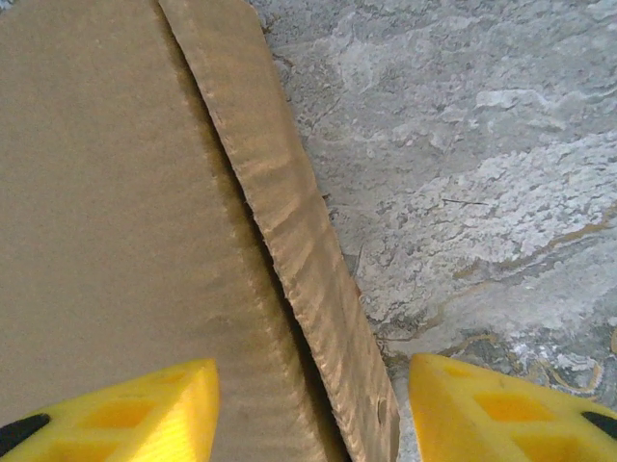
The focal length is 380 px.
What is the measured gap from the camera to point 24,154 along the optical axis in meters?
0.109

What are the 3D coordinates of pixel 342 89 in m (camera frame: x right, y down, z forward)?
(0.011, -0.049, 0.128)

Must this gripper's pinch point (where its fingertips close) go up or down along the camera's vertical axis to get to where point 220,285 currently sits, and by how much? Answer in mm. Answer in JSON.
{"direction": "up", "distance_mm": 21}

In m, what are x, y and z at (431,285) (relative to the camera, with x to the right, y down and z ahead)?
(0.045, 0.020, 0.139)

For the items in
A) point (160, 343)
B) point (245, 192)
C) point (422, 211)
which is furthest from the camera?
point (422, 211)

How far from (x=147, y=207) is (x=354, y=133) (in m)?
0.072

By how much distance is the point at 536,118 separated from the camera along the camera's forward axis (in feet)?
0.375

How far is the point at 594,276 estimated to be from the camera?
4.82 inches

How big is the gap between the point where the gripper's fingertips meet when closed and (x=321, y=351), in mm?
6

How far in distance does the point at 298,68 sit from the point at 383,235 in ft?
0.218

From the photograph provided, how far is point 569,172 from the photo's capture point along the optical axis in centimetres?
11.6

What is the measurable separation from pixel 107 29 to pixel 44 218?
5.9 centimetres

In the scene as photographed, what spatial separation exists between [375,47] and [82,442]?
12.6cm

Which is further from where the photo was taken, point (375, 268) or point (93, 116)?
point (375, 268)

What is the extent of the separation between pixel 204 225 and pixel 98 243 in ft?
0.125

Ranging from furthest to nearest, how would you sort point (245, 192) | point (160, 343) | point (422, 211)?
point (422, 211) > point (160, 343) > point (245, 192)

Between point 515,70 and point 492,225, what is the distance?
4.9 centimetres

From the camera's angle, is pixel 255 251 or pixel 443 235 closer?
pixel 255 251

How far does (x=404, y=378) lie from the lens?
15.4cm

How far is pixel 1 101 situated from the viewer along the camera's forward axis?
108mm

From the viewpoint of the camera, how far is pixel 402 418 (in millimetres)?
160

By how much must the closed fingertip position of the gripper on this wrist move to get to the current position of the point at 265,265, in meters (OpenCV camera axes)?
(-0.012, -0.027, 0.004)

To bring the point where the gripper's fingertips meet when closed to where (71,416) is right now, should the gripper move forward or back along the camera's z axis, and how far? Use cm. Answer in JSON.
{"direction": "back", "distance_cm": 2.9}

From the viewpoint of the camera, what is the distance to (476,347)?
0.141 metres

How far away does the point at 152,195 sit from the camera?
0.324 feet

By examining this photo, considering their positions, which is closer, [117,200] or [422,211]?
[117,200]

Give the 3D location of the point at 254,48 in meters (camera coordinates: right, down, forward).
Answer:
(-0.017, -0.056, 0.114)
